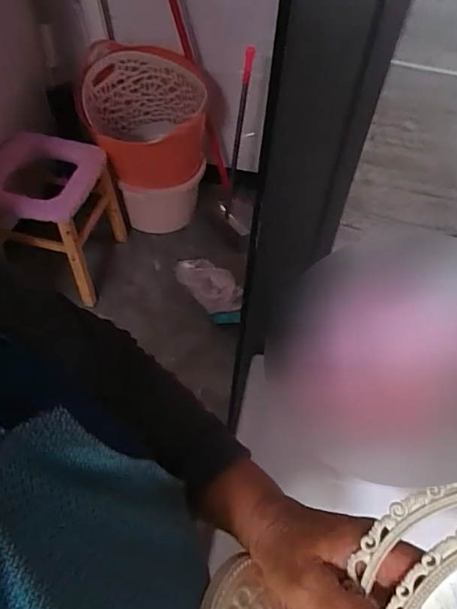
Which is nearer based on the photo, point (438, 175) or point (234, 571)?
point (234, 571)

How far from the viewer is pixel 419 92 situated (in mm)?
376

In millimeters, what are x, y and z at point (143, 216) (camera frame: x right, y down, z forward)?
(-387, -403, 2252)

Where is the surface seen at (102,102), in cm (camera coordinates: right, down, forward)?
(-57.7, -92.6, 228.1)

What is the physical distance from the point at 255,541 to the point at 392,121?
0.338 m

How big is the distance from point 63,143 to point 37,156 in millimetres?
151

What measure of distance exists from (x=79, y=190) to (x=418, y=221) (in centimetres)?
165.7

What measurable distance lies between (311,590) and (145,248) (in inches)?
78.87

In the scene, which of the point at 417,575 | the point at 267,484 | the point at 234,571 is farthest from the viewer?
the point at 267,484

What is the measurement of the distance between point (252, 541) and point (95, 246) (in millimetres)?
1971

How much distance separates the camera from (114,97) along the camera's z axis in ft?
7.418

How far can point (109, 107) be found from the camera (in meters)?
2.294

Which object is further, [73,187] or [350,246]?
[73,187]

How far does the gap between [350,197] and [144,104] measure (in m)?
2.016

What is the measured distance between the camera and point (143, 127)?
2355mm

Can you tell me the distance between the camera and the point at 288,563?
276 mm

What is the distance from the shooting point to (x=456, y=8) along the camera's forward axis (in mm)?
333

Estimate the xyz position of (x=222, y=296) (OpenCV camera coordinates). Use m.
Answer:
(-0.023, -0.030, 1.875)

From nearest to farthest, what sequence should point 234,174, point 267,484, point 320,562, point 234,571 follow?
point 320,562 → point 234,571 → point 267,484 → point 234,174

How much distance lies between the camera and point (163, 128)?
232.7 centimetres

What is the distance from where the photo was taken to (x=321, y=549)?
27.7 centimetres

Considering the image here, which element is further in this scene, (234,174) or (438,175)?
(234,174)

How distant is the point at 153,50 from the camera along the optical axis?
81.27 inches
